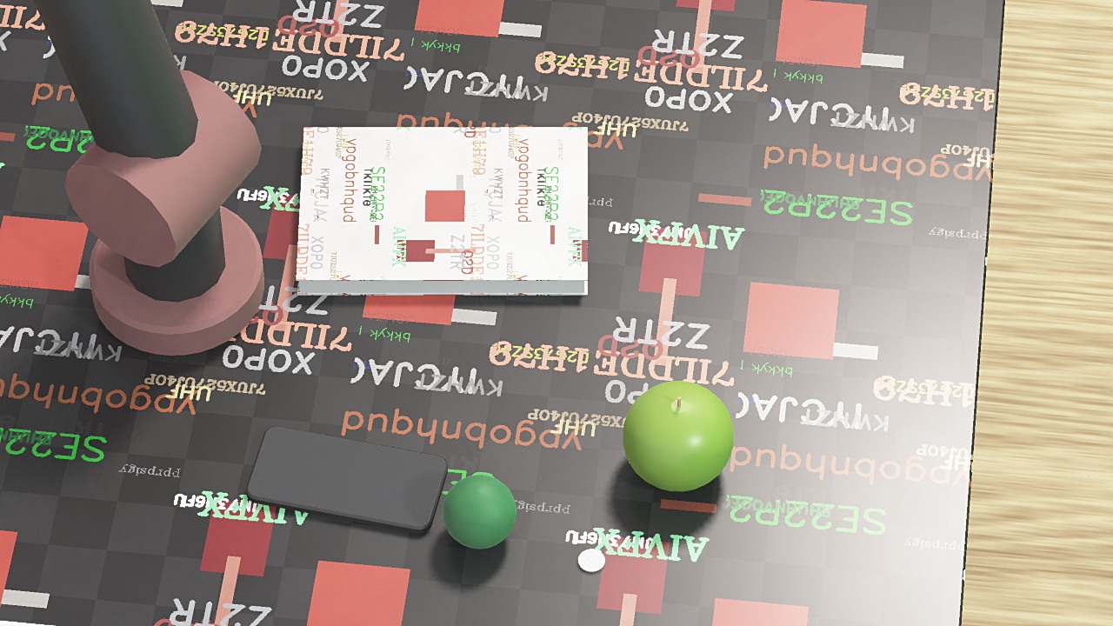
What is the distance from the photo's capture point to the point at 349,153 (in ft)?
10.988

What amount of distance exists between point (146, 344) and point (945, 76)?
68.3 centimetres

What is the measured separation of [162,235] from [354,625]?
32.0 cm

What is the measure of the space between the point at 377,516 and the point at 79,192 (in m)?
0.326

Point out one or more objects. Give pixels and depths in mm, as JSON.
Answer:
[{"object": "ball", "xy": [479, 511], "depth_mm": 3105}, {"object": "phone", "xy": [347, 479], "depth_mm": 3173}]

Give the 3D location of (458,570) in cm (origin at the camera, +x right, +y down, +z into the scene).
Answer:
(-7.2, 19.0, 313.3)

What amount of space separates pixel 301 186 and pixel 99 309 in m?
0.192

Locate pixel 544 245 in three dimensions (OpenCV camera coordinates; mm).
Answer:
(-9, -52, 3292)

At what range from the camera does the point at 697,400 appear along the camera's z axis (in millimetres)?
3134

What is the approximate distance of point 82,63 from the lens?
305.7cm

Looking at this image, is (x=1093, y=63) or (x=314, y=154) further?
(x=1093, y=63)

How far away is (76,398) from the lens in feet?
10.597

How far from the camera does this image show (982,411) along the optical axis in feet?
13.039

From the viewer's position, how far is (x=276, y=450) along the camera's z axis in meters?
3.190

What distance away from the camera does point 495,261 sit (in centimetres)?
328.3

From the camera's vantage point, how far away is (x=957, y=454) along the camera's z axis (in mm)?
3195

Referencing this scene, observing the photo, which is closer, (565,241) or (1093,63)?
(565,241)

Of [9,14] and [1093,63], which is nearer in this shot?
[9,14]
